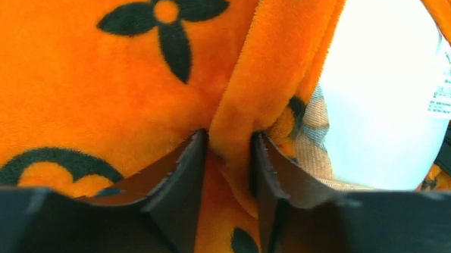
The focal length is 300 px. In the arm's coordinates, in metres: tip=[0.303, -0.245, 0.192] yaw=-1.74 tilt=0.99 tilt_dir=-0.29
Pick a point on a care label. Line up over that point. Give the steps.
Care label: pixel (449, 88)
Going straight down, the gripper lands at: (231, 136)
Gap right in the picture: about 0.141 m
Gap up in the picture: about 0.029 m
Picture right, in the arm's axes = (cos(yaw), sin(yaw)) = (cos(-1.74), sin(-1.74)) = (-0.168, -0.986)
Picture up, in the arm's axes = (-sin(yaw), cos(yaw)) = (0.986, -0.168)
Move = gap right * picture right + gap up * picture up = 0.141 * (-0.168, -0.986) + 0.029 * (0.986, -0.168) = (0.005, -0.144) m
New position = tip + move = (0.303, -0.245) + (0.005, -0.144) = (0.308, -0.389) m
Distance to move = sqrt(0.005^2 + (-0.144)^2) = 0.144 m
Lined up before the move (within 0.02 m)? 0.144 >= 0.02, so no
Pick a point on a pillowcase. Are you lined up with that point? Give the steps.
Pillowcase: pixel (114, 68)
Going straight down, the gripper lands at: (231, 136)
Gap right in the picture: about -0.056 m
Gap up in the picture: about 0.030 m
Picture right, in the arm's axes = (cos(yaw), sin(yaw)) = (cos(-1.74), sin(-1.74)) = (-0.168, -0.986)
Picture up, in the arm's axes = (-sin(yaw), cos(yaw)) = (0.986, -0.168)
Move = gap right * picture right + gap up * picture up = -0.056 * (-0.168, -0.986) + 0.030 * (0.986, -0.168) = (0.039, 0.050) m
New position = tip + move = (0.303, -0.245) + (0.039, 0.050) = (0.342, -0.195) m
Distance to move = sqrt(0.039^2 + 0.050^2) = 0.063 m
Lined up (within 0.02 m)? 0.063 >= 0.02, so no
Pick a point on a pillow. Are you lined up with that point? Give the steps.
Pillow: pixel (386, 68)
Going straight down, the gripper lands at: (231, 136)
Gap right in the picture: about 0.088 m
Gap up in the picture: about 0.037 m
Picture right, in the arm's axes = (cos(yaw), sin(yaw)) = (cos(-1.74), sin(-1.74)) = (-0.168, -0.986)
Picture up, in the arm's axes = (-sin(yaw), cos(yaw)) = (0.986, -0.168)
Move = gap right * picture right + gap up * picture up = 0.088 * (-0.168, -0.986) + 0.037 * (0.986, -0.168) = (0.022, -0.093) m
New position = tip + move = (0.303, -0.245) + (0.022, -0.093) = (0.325, -0.338) m
Distance to move = sqrt(0.022^2 + (-0.093)^2) = 0.096 m
Lined up (within 0.02 m)? 0.096 >= 0.02, so no
